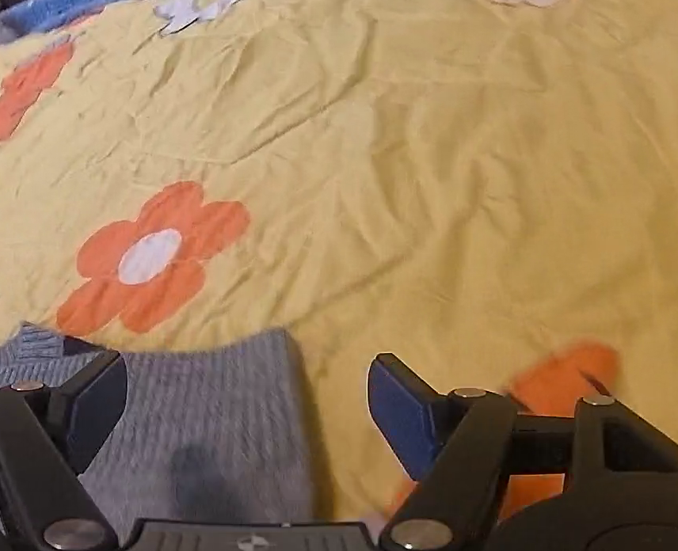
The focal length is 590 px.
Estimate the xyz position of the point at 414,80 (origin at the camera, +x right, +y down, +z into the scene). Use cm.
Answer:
(4.1, -9.9, 29.0)

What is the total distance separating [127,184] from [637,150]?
25.5 centimetres

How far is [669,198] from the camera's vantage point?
0.19m

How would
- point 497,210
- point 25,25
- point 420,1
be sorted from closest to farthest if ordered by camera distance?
point 497,210
point 420,1
point 25,25

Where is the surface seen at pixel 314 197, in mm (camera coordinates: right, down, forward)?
(-10, -34, 253)

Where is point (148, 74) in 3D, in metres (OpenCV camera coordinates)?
(-0.133, -0.142, 0.386)

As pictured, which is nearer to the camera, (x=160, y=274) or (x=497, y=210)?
(x=497, y=210)

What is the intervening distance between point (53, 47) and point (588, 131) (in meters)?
0.49

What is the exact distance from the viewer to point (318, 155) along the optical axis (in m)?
0.27

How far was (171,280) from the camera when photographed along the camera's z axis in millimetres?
244

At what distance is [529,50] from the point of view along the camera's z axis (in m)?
0.28

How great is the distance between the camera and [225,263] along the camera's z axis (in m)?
0.24

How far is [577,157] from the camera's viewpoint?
8.69 inches

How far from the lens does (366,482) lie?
16.0 centimetres

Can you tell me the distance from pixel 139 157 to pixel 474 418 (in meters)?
0.28

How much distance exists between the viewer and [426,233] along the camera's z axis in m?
0.22

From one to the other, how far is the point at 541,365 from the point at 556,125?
0.12 m

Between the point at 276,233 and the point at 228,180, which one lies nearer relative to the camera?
the point at 276,233

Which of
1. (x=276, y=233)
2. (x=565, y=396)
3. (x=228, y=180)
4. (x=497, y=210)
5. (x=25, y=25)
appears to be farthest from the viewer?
(x=25, y=25)

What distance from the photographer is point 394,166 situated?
24.9 cm

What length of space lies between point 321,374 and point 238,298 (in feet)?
0.18

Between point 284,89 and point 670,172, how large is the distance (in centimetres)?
21.3

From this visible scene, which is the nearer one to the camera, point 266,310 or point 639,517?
point 639,517
